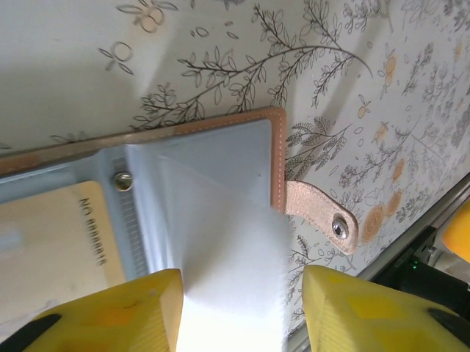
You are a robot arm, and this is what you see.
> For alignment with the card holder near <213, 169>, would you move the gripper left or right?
left
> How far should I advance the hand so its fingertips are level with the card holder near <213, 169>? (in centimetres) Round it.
roughly 4 centimetres
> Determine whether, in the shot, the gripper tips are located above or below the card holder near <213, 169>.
below
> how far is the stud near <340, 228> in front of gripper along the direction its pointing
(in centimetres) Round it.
roughly 4 centimetres
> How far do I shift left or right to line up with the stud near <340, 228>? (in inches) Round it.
2 inches to the right
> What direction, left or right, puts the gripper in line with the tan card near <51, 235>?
left
